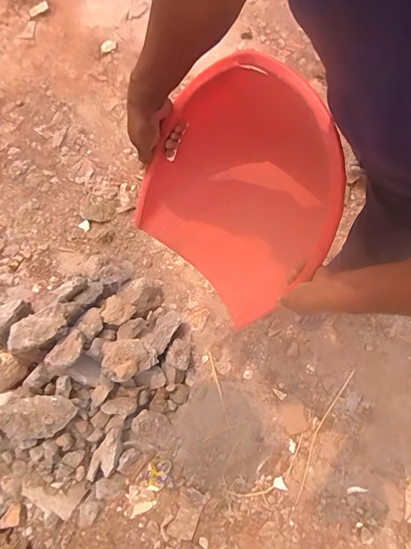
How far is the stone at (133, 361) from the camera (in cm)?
57.7
